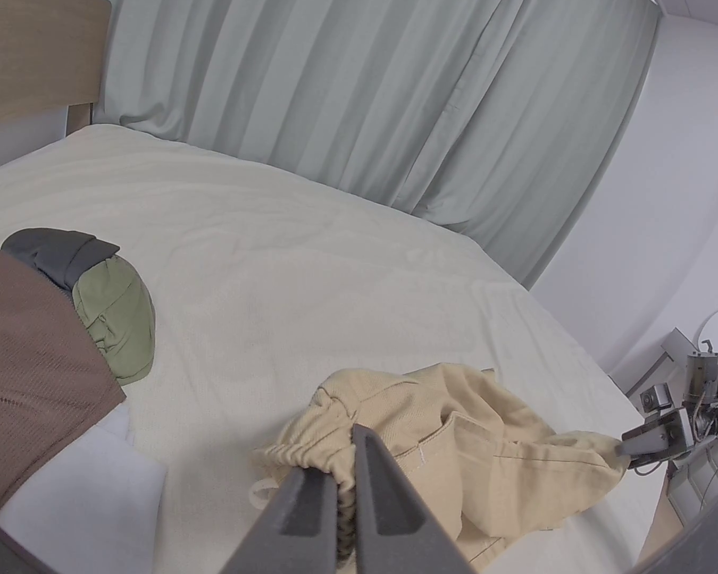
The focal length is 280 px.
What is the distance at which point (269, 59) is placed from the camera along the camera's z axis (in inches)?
31.58

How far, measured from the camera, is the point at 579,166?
1445mm

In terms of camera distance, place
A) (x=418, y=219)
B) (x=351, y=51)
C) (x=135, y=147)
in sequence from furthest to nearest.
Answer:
(x=418, y=219) > (x=351, y=51) > (x=135, y=147)

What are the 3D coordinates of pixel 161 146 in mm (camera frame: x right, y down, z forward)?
(-656, -476, 728)

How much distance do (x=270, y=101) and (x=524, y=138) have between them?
128.8cm

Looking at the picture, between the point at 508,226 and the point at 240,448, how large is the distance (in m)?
1.838

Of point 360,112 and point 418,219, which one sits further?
point 418,219

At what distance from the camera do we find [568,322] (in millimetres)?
1684

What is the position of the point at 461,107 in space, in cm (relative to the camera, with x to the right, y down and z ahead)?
(47.4, -81.2, 108.2)

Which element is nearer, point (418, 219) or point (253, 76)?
point (253, 76)

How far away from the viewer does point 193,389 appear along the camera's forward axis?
23.0 centimetres

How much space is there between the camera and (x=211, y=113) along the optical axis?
87.2 cm

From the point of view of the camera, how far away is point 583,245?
1.646m

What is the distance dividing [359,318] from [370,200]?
1023mm

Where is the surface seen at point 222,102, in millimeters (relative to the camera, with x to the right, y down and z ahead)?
(-516, -717, 865)

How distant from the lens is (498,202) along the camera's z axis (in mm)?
1492

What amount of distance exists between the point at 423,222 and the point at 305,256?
3.117 ft

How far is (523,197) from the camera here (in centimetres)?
151.3

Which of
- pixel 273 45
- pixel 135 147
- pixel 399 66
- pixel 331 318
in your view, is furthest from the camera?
pixel 399 66

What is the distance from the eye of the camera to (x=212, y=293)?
0.342 m

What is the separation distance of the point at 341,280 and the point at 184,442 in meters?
0.379

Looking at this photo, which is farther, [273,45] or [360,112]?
[360,112]

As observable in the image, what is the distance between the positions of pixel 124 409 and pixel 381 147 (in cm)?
129.5
